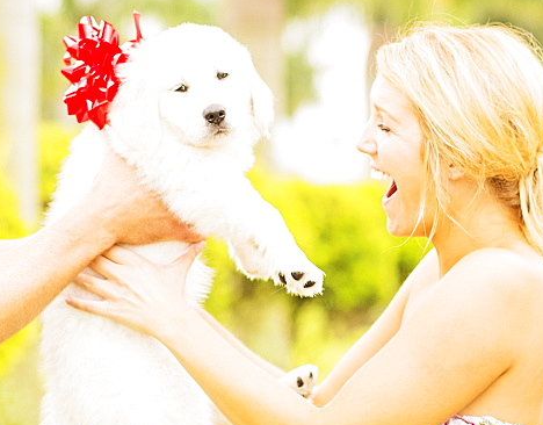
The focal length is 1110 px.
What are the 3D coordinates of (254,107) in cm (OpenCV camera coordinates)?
(-4, -23, 247)

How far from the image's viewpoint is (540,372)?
223cm

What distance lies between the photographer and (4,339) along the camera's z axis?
6.73 feet

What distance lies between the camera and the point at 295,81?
41610mm

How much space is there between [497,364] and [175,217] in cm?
70

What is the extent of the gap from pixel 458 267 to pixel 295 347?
510 inches

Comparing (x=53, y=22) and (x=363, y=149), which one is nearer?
(x=363, y=149)

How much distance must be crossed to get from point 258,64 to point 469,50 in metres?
12.8

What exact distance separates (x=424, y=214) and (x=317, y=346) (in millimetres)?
14303

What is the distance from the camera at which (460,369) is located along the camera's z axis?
2.14 meters

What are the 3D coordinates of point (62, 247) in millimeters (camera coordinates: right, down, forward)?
(-403, 69, 2121)

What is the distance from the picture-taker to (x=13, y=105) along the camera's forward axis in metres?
7.87

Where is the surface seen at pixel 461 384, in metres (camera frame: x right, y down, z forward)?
(0.35, 0.32, 2.15)

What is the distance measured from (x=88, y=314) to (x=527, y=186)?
36.8 inches

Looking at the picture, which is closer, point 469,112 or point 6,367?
point 469,112

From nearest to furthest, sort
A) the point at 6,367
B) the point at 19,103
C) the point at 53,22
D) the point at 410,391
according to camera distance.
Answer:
the point at 410,391 → the point at 6,367 → the point at 19,103 → the point at 53,22

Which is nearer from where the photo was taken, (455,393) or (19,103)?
(455,393)

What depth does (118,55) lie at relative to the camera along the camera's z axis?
2396mm

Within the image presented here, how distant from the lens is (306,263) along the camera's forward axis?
233cm

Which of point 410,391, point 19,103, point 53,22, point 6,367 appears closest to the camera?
point 410,391

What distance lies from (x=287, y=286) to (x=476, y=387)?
427mm

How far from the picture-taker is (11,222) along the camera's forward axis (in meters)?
6.47

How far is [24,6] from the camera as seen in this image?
7.96 meters
